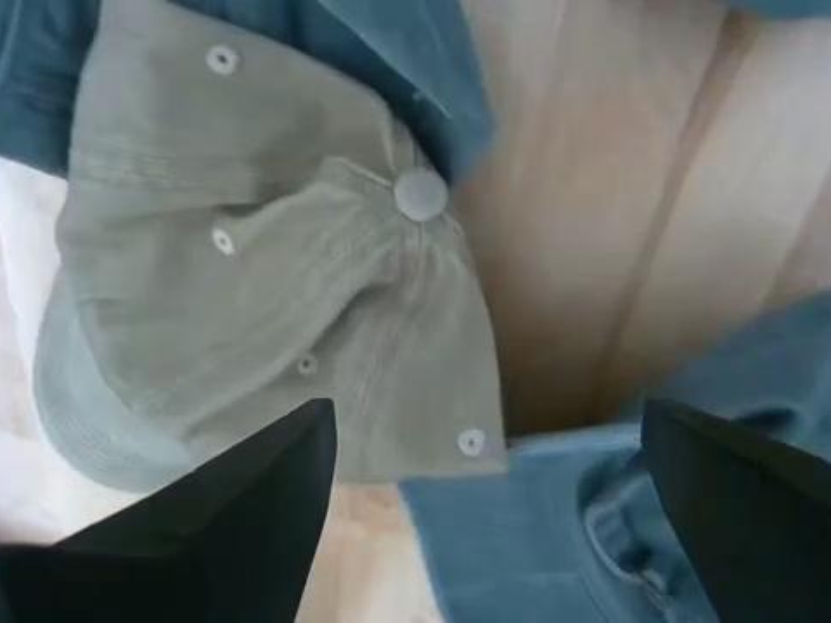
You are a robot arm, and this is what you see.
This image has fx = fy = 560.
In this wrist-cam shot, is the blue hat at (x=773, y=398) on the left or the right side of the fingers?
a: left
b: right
b
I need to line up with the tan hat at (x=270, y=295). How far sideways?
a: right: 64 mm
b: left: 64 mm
b
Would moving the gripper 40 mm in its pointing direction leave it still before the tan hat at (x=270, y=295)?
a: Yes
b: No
a
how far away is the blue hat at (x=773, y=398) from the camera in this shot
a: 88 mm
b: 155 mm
b
